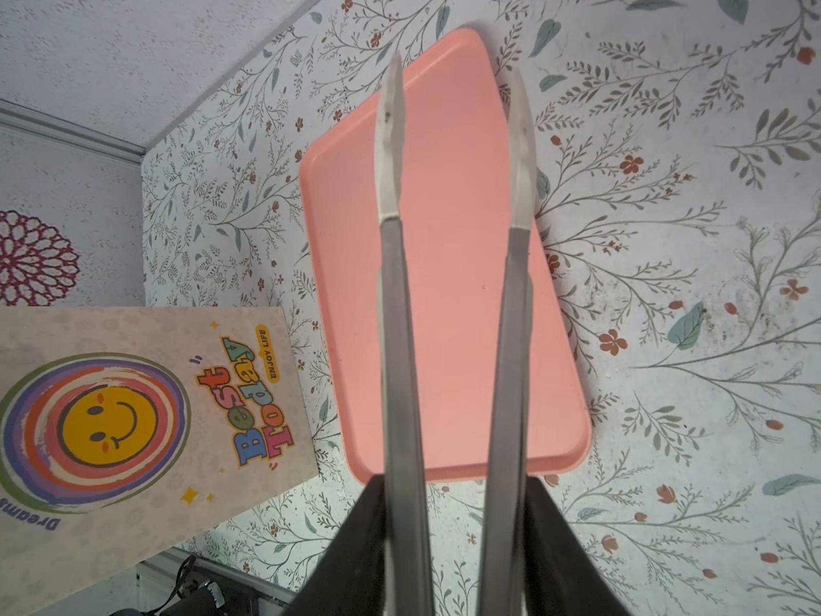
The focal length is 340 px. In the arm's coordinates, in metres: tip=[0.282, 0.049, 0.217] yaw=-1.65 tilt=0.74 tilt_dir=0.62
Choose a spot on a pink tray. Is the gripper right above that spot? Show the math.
Pink tray: at (455, 157)
Going straight down, the gripper lands at: (453, 496)
Gap right in the image ~ -0.111 m
Gap up in the image ~ 0.196 m
Image right, in the arm's axes = (cos(yaw), sin(yaw)) = (cos(-1.65), sin(-1.65)) = (-0.079, -0.997)
Image up, in the arm's axes = (-sin(yaw), cos(yaw)) = (0.997, -0.079)
Move = gap right * image right + gap up * image up = -0.111 * (-0.079, -0.997) + 0.196 * (0.997, -0.079) = (0.204, 0.095) m
Target = tip + move = (0.282, 0.049) + (0.204, 0.095) = (0.486, 0.144) m
Distance to move = sqrt(0.204**2 + 0.095**2) = 0.225 m
Lined up (within 0.02 m)? 0.225 >= 0.02, so no
